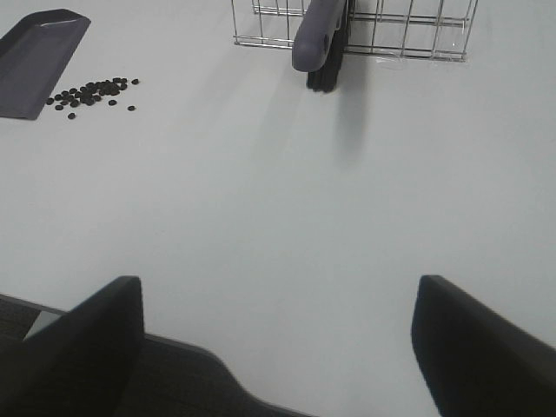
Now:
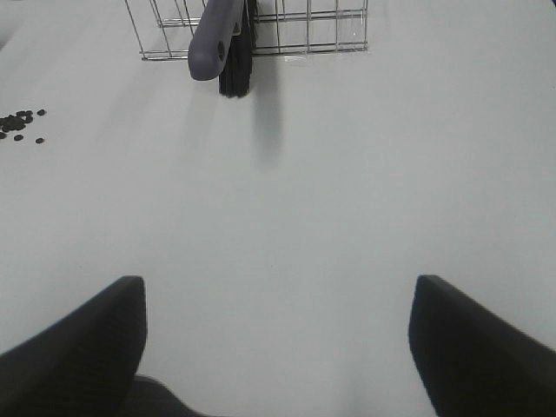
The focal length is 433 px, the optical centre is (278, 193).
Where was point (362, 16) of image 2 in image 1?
[464, 26]
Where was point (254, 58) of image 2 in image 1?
[344, 55]
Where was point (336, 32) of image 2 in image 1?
[434, 39]
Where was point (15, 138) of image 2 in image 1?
[109, 103]
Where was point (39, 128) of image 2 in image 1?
[131, 96]
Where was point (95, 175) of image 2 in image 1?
[179, 149]
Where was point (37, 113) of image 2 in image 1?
[132, 81]
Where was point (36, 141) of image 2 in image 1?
[128, 108]
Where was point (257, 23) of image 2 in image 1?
[352, 20]
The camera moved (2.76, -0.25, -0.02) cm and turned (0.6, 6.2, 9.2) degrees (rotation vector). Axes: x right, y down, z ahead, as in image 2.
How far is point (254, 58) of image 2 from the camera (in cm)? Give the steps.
Same point in image 1: (344, 55)
Lens distortion: small
With the camera's turn undone = (344, 55) rotated by (-0.6, -6.2, -9.2) degrees = (275, 56)
Shift in x = 275 − 254 = 21 px
Pixels from centre = 275 − 278 = -3 px
Depth = (focal length × move right − pixels from centre × move ahead) ÷ shift = (433 × 2.76 − (-3) × (-0.02)) ÷ 21 = (1195.08 − 0.06) ÷ 21 = 1195.02 ÷ 21 = 56.9 cm
